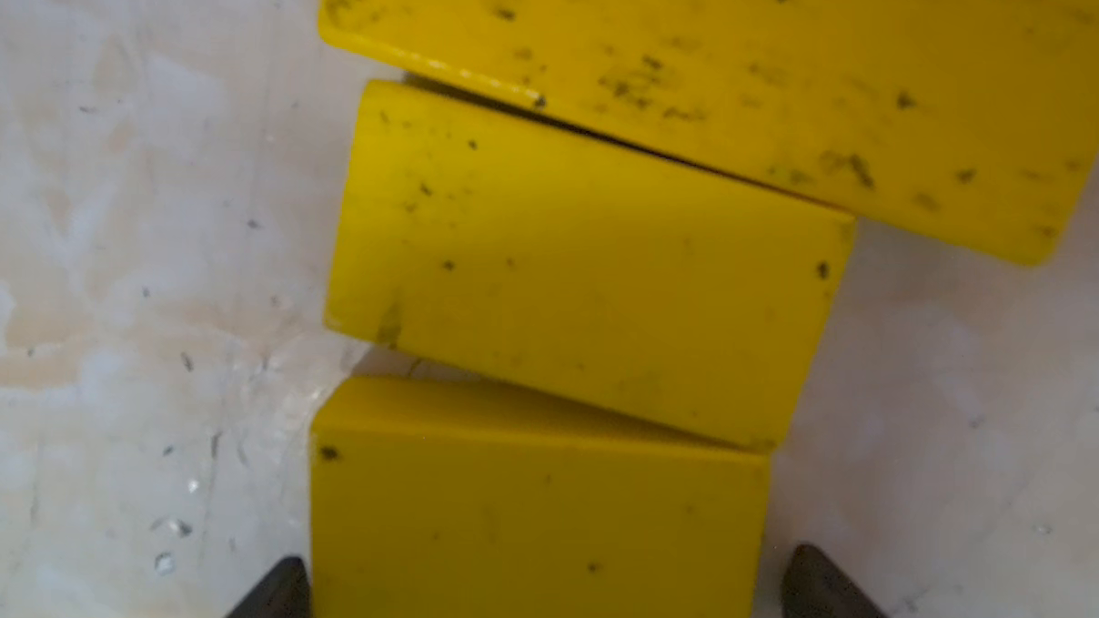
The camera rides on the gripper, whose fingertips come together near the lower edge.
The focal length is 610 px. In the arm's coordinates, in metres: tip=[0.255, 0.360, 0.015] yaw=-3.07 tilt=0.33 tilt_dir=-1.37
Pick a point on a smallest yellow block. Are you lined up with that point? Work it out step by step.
Smallest yellow block: at (537, 527)
Where the gripper would land: (539, 602)
Gap right in the image ≈ 0.000 m
Gap up in the image ≈ 0.018 m
Image right, in the arm's axes = (cos(yaw), sin(yaw)) = (cos(-3.07), sin(-3.07)) = (-0.997, -0.072)
Image up, in the arm's axes = (-sin(yaw), cos(yaw)) = (0.072, -0.997)
Move = gap right · image right + gap up · image up = 0.000 · (-0.997, -0.072) + 0.018 · (0.072, -0.997) = (0.001, -0.018) m
Goal = tip + move = (0.255, 0.360) + (0.001, -0.018) = (0.256, 0.342) m
Distance to move = √(0.001² + (-0.018)²) = 0.018 m
Lined up (within 0.02 m)? 0.018 < 0.02, so yes
